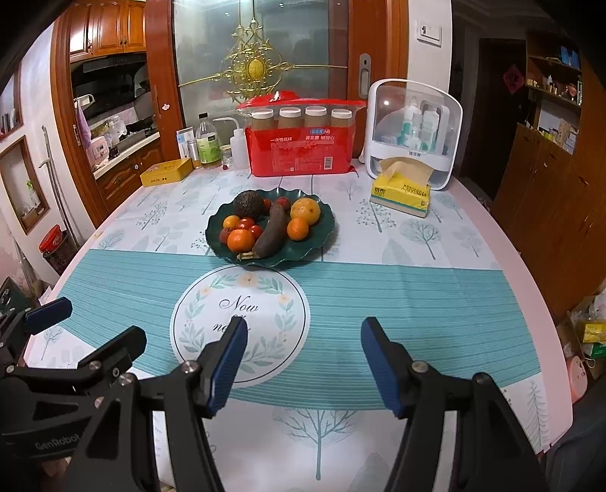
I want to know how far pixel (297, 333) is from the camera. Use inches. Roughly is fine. 11
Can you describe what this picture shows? A black robotic gripper reaches over a dining table with a plate of fruit, a red package of jars and a tissue pack, with a kitchen visible behind.
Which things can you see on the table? Plate of fruit, red pack of jars, tissues, white container, bottle
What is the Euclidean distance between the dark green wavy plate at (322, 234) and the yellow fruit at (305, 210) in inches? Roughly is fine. 2
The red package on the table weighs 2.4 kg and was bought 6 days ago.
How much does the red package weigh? 2.4 kg
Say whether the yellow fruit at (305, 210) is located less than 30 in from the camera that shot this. yes
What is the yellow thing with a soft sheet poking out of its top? It is a pack of tissues.
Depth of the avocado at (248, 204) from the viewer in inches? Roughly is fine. 16
